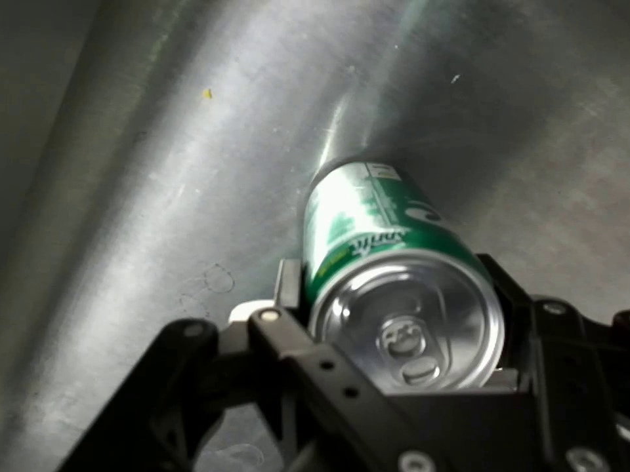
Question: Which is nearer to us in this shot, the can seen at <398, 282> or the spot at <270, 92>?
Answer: the can seen at <398, 282>

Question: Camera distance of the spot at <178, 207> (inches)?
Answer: 9.1 inches

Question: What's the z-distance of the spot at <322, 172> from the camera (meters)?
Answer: 0.222 meters

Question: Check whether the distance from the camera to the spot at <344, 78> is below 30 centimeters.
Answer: yes

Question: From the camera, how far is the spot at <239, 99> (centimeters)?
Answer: 20.8 centimeters

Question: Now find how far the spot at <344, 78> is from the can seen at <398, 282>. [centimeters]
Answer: 10.7 centimeters

